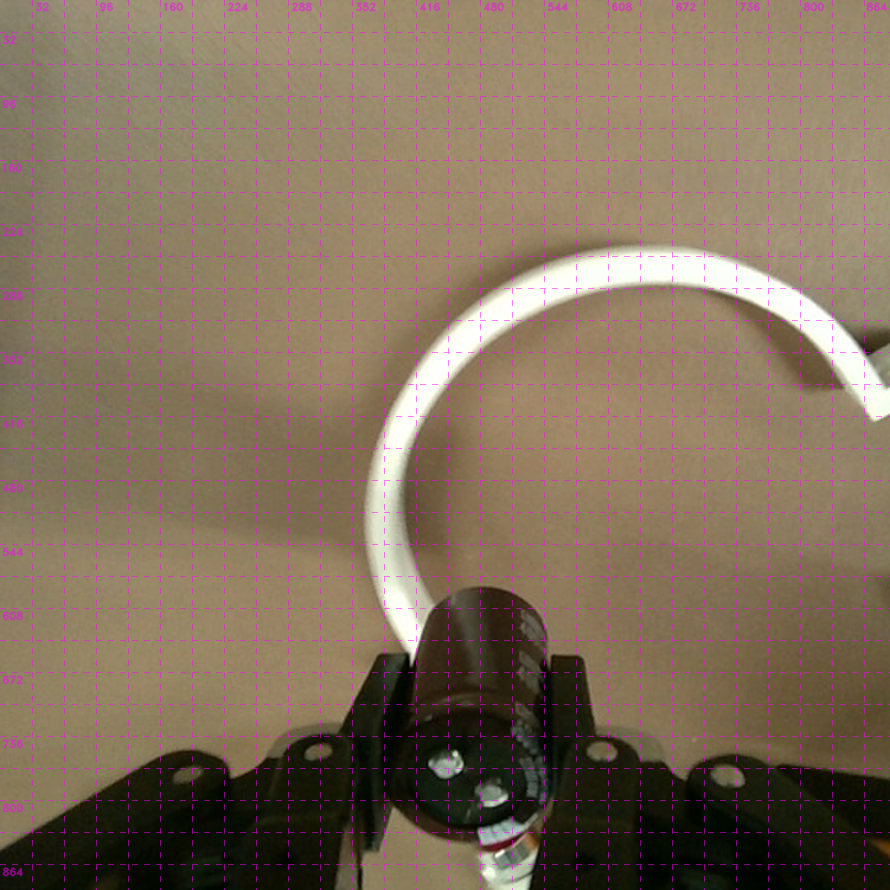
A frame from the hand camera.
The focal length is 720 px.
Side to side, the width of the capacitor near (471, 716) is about 2.5 cm.
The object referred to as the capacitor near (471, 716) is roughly 5.0 cm long.
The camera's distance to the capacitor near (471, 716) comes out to 12.2 cm.
